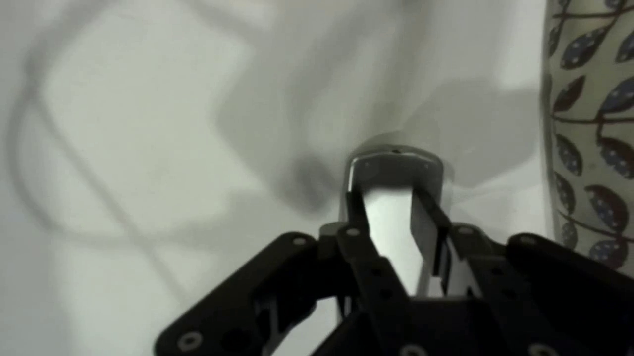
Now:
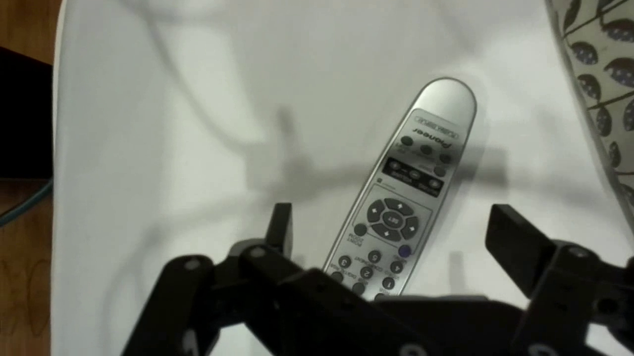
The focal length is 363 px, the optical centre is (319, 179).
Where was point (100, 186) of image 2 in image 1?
out of view
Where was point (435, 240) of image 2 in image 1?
hidden
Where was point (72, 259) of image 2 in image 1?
out of view
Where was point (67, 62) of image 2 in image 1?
out of view
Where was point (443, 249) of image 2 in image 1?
hidden
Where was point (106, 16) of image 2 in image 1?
out of view
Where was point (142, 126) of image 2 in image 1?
[15, 172]
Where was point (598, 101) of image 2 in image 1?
[569, 214]
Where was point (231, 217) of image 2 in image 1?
[137, 284]
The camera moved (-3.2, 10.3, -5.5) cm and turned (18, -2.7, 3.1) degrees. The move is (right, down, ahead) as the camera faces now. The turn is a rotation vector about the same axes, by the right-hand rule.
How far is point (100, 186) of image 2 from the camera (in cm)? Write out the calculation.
Match in image 1: out of view, so can't triangulate
Depth by eye ~ 25.1 cm
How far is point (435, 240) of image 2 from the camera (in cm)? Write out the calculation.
Match in image 1: hidden, so can't triangulate
Depth by eye ~ 22.2 cm
